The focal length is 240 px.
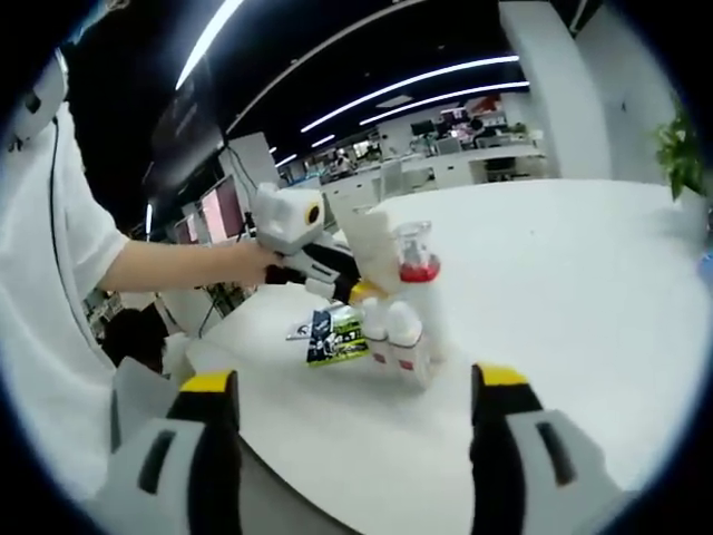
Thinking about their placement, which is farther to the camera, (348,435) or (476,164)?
(476,164)

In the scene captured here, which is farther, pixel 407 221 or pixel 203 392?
pixel 407 221

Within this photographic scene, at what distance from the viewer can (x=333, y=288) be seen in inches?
9.82

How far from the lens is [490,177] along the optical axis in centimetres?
261.7

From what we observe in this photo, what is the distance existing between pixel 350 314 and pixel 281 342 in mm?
140

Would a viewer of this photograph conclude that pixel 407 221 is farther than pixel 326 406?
Yes

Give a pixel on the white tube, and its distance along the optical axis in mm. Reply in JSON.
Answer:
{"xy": [374, 247], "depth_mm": 238}

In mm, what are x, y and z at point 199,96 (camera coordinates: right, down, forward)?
(-446, -492, 426)

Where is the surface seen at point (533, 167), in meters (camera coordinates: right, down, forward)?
(2.407, -1.327, 2.252)

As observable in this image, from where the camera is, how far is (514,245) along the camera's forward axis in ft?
1.341

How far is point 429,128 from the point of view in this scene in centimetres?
455.9

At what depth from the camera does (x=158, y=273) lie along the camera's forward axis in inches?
9.66

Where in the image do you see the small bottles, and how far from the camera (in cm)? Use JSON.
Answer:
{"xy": [398, 330], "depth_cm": 19.9}

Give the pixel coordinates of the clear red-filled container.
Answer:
[416,265]

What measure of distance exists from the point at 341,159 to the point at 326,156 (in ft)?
1.182

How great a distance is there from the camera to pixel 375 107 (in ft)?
15.903

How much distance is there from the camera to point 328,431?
216mm

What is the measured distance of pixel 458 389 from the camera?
0.694ft

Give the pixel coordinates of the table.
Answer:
(579, 290)

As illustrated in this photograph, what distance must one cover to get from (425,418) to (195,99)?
883 millimetres

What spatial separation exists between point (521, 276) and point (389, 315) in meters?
0.280
